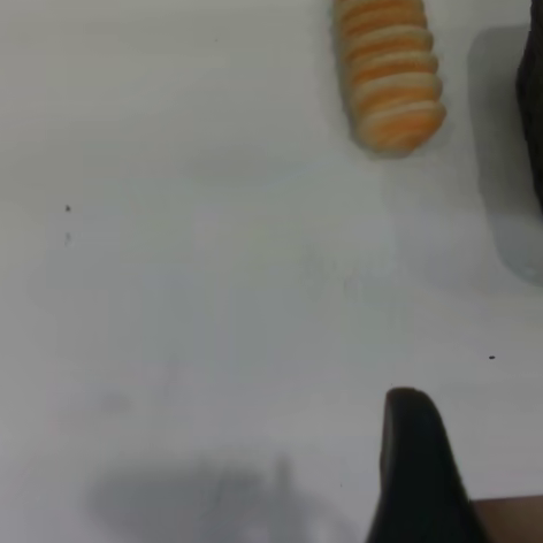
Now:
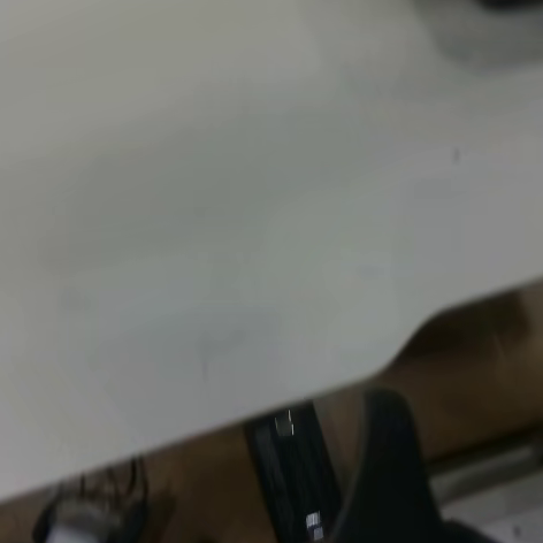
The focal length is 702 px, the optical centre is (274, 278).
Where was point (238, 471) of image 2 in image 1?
out of view
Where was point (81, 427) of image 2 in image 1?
[87, 525]
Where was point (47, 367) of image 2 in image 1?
[72, 459]
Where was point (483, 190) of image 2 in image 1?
[510, 396]
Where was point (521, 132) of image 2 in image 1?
out of view
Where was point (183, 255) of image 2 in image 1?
[223, 385]
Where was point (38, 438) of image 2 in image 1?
[45, 526]
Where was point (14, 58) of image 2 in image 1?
[120, 167]
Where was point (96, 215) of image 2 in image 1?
[154, 327]
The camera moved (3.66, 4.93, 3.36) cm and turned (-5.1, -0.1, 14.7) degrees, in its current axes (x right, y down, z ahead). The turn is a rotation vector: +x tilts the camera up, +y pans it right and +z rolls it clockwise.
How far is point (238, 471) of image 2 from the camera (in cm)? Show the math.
In image 1: out of view, so can't triangulate
Estimated depth ≈ 117.8 cm
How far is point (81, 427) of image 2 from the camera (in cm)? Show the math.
In image 1: (87, 525)
Lens distortion: small
With the camera's turn undone = (87, 525) rotated by (5.1, 0.1, -14.7) degrees = (153, 495)
Parallax in x = 153 - 81 = 72 px
Pixels from centre = 153 - 274 = -121 px
Depth = (focal length * move right - pixels from centre * move ahead) / parallax = (702 * 3.66 - (-121) * 3.36) / 72 = (2569.32 - (-406.56)) / 72 = 2975.88 / 72 = 41.3 cm
